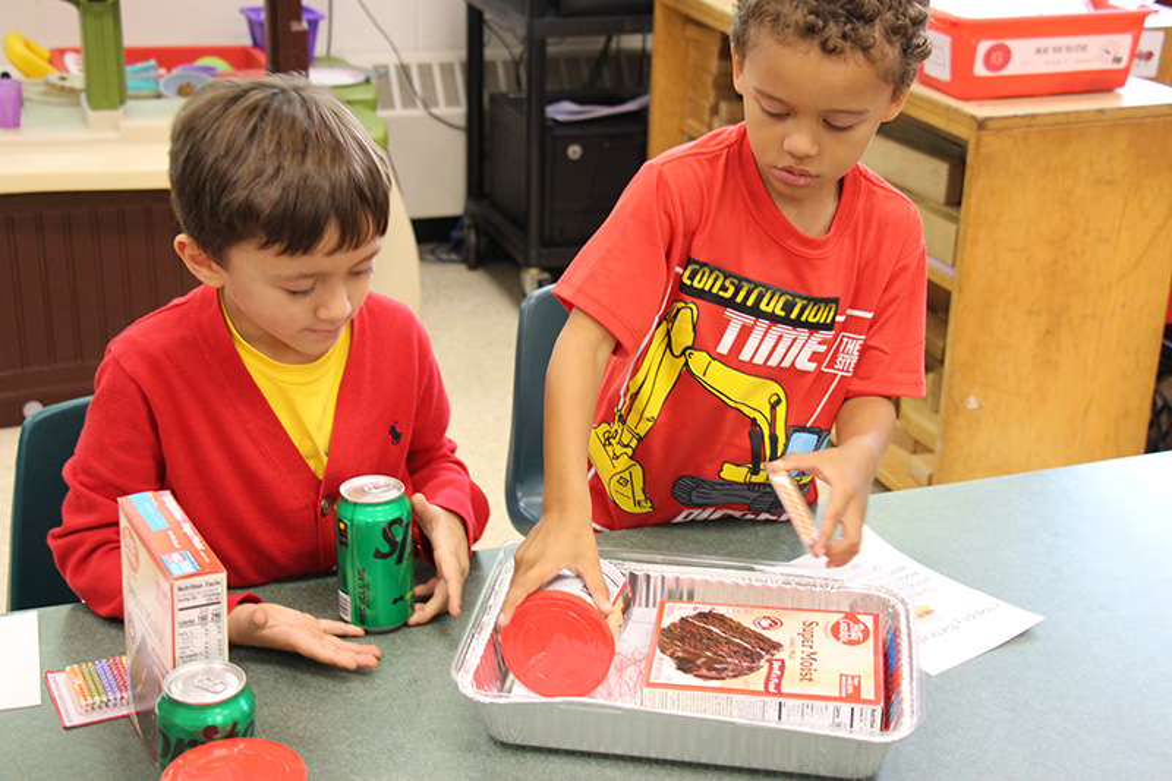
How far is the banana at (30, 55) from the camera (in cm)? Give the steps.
Edges: (4, 37), (56, 72)
Physical span ≈ 15.3 cm
Apparent span = √((56 − 4)² + (72 − 37)²) = 63 px
Focal length ≈ 1160 px
Distance = focal length × physical span ÷ apparent span = 1160 × 15.3 ÷ 63 = 281.7 cm
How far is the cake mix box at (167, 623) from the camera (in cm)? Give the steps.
Edges: (142, 492), (157, 757)
Physical span ≈ 17.9 cm
Apparent span = √((157 − 142)² + (757 − 492)²) = 265 px
Distance = focal length × physical span ÷ apparent span = 1160 × 17.9 ÷ 265 = 78.4 cm
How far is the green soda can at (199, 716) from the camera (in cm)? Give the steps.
Edges: (239, 668), (162, 772)
Physical span ≈ 8.5 cm
Apparent span = √((239 − 162)² + (772 − 668)²) = 129 px
Distance = focal length × physical span ÷ apparent span = 1160 × 8.5 ÷ 129 = 76.4 cm
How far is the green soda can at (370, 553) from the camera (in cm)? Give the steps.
Edges: (373, 475), (376, 632)
Physical span ≈ 12.8 cm
Apparent span = √((376 − 373)² + (632 − 475)²) = 157 px
Distance = focal length × physical span ÷ apparent span = 1160 × 12.8 ÷ 157 = 94.6 cm
